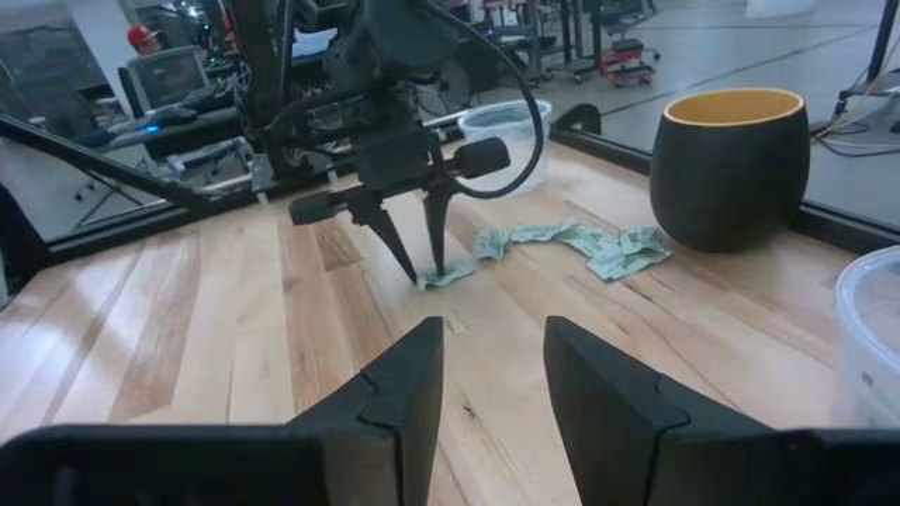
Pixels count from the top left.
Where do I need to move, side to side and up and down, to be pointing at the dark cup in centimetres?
Right: 17 cm / up: 0 cm.

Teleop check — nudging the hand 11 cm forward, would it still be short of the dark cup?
Yes.

